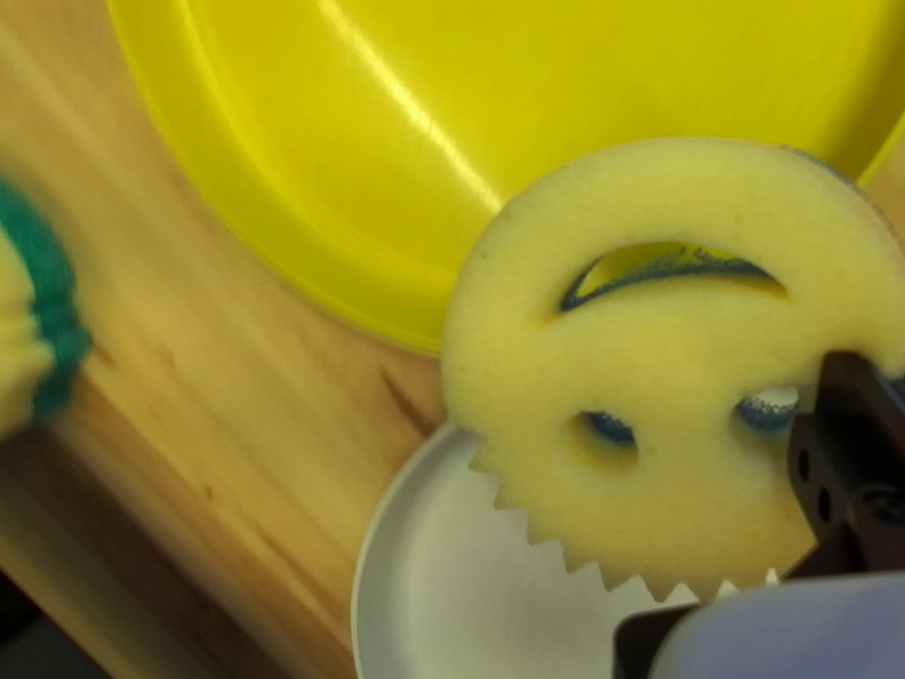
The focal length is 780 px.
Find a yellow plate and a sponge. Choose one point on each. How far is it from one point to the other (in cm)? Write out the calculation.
Yellow plate: pixel (362, 117), depth ≈ 25.6 cm
Sponge: pixel (691, 263), depth ≈ 15.4 cm
Gap in the image plane ≈ 11.2 cm
Depth gap = 25.6 - 15.4 = 10.2 cm
Straight-line distance = √(gap in the image plane² + depth gap²) = √(11.2² + 10.2²) = 15.1 cm
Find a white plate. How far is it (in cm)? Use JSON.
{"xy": [480, 628], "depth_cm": 32.2}
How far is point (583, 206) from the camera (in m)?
0.144
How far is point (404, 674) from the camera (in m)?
0.330
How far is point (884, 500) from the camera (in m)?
0.111
